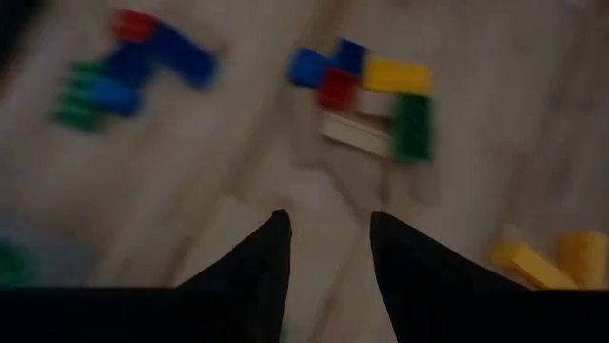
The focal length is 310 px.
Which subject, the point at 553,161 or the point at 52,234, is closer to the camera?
the point at 52,234

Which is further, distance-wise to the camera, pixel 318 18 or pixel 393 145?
pixel 318 18

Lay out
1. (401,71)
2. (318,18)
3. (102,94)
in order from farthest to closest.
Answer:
(318,18) > (401,71) > (102,94)

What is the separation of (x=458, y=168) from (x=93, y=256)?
0.367 metres

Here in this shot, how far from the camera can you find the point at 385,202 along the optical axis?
29.7 cm

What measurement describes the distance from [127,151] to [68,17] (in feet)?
0.505

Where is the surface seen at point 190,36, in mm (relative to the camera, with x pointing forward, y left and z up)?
(318, 120, 143)

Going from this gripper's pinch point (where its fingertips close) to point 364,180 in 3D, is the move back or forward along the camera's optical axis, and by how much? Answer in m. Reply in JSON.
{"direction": "forward", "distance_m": 0.187}

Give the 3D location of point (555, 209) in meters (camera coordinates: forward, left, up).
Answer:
(0.322, -0.263, -0.037)

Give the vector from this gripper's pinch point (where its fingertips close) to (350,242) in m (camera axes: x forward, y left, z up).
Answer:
(0.193, -0.033, -0.048)

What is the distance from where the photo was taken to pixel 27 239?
278 millimetres

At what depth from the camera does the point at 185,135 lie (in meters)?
0.305

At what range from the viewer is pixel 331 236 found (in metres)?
0.302

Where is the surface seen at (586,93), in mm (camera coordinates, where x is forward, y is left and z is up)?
(343, -315, 91)

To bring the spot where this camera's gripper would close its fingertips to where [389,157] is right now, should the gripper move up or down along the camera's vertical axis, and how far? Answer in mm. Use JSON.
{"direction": "up", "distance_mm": 35}

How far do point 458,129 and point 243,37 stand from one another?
0.812ft

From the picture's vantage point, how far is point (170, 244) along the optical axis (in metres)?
0.290

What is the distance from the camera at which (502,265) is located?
297 millimetres

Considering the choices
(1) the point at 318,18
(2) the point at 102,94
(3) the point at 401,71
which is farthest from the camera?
(1) the point at 318,18

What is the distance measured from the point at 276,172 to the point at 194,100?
0.363 ft

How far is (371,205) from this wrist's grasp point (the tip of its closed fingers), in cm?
19.2

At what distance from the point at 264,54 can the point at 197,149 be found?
120mm

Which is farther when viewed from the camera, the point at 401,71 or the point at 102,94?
the point at 401,71

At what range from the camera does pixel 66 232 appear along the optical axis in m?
0.284

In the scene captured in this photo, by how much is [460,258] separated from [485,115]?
31.6cm

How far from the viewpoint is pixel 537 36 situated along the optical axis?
1.144 ft

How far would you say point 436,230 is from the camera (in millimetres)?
310
